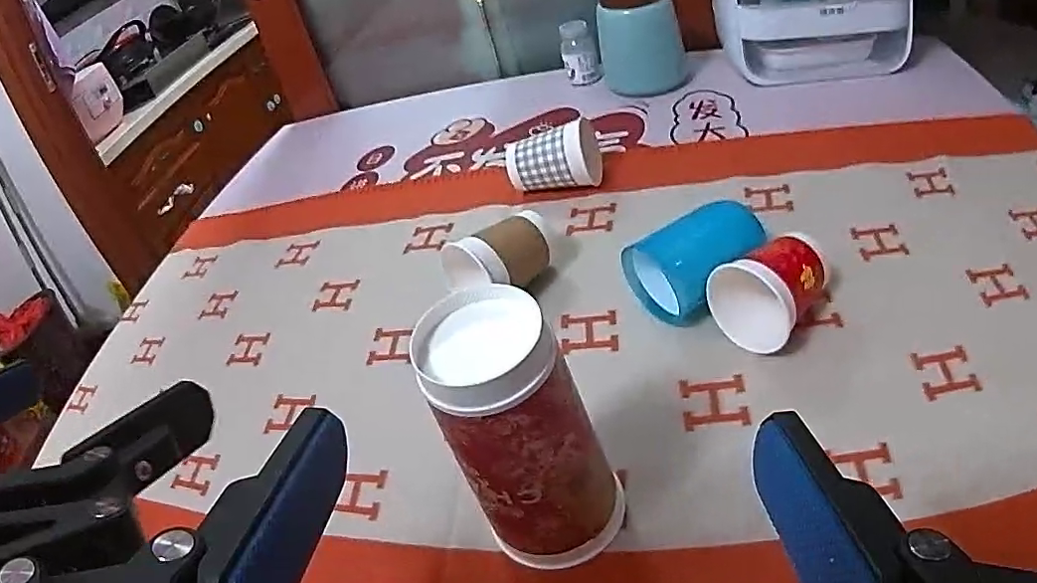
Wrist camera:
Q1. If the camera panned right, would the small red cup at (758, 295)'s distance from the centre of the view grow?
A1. no

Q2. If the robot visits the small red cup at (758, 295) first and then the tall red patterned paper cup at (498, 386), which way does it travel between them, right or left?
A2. left

